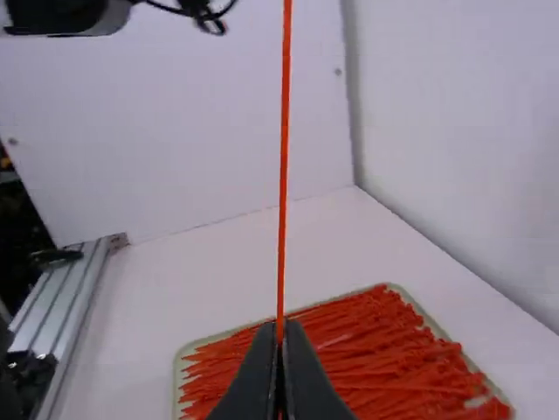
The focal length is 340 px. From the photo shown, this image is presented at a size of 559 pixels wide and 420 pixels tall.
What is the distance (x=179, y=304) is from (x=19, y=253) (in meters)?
1.525

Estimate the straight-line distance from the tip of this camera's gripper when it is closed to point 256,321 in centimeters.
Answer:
47.7

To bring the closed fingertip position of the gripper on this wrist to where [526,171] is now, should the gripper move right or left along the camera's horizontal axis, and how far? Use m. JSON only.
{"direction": "right", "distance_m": 0.332}

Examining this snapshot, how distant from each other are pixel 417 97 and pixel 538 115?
9.58 inches

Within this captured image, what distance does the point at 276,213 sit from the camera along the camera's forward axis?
0.881 m

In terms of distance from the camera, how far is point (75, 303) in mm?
623

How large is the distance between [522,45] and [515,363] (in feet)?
1.300

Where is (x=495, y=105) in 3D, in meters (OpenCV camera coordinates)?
(0.305, -0.154, 0.482)

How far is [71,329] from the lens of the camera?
0.557m

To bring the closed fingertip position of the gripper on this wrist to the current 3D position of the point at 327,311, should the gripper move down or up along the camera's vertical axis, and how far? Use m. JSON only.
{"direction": "down", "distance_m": 0.118}

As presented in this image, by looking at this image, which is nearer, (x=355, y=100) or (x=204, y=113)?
(x=204, y=113)

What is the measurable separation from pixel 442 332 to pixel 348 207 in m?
0.427

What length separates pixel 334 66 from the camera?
82.1 centimetres

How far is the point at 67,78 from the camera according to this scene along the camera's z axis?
0.682m

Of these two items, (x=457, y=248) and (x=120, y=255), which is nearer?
(x=457, y=248)

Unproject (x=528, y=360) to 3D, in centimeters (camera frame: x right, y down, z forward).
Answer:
(31.1, 18.3, 42.5)

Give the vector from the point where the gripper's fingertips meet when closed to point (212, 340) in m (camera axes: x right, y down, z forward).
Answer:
(-0.106, 0.161, 0.434)

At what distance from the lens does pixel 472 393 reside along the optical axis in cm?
38.5

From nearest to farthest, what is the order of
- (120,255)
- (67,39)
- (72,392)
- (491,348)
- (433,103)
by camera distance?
(491,348)
(72,392)
(433,103)
(67,39)
(120,255)

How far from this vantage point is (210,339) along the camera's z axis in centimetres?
53.3

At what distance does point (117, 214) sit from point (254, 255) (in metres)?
0.361

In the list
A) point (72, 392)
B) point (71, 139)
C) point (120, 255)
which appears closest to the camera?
point (72, 392)

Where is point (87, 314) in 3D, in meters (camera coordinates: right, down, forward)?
(-0.351, 0.183, 0.618)

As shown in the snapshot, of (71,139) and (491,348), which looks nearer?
(491,348)

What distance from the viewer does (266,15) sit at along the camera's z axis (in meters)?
0.736

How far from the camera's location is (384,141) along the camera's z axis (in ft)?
2.595

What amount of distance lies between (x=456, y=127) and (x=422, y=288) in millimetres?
273
